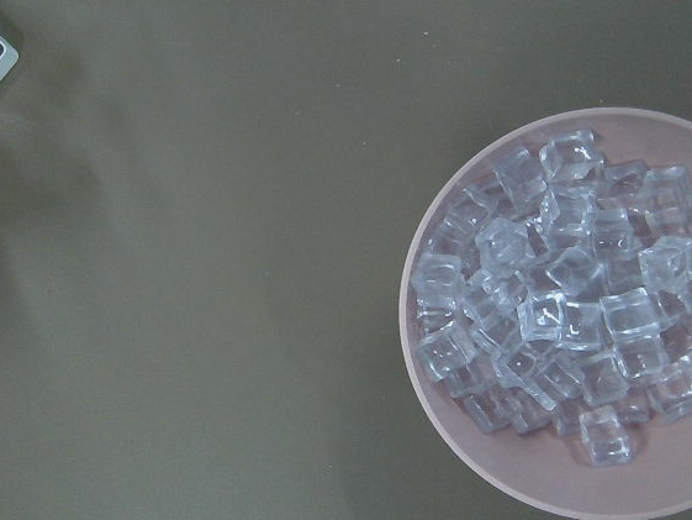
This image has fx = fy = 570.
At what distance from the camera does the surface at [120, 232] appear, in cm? 39.1 centimeters
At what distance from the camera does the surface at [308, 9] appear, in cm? 38.3 centimeters
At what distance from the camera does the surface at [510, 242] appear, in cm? 31.1 centimeters
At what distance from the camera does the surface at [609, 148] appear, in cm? 30.9 centimeters
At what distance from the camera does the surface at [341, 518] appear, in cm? 38.1 centimeters
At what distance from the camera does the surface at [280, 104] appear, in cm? 38.4 centimeters
